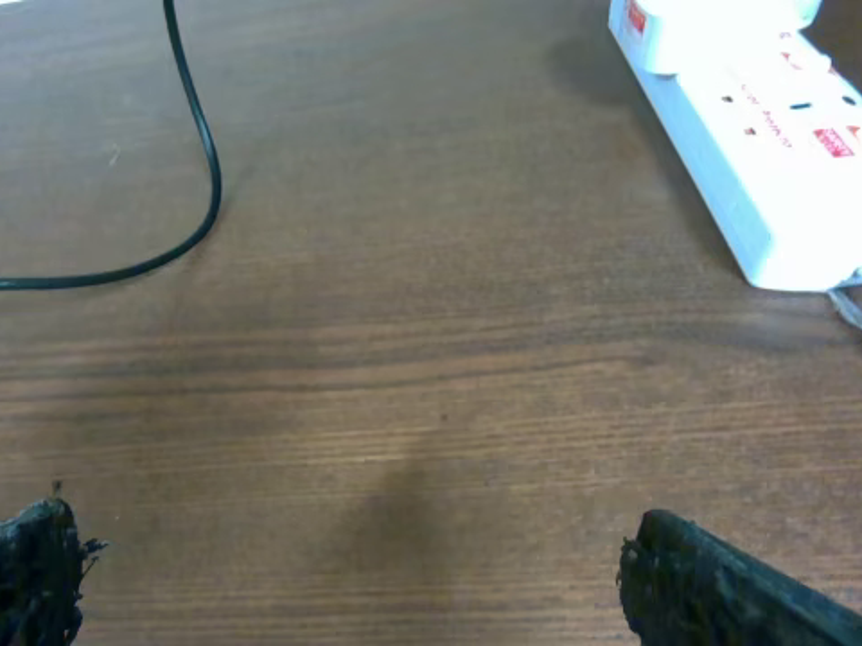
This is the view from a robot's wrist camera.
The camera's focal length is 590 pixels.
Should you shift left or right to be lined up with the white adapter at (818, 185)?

Right

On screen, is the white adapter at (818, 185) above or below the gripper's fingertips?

Above

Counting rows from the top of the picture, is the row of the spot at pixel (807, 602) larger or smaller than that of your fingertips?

Larger

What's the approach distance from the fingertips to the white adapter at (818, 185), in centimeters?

13cm

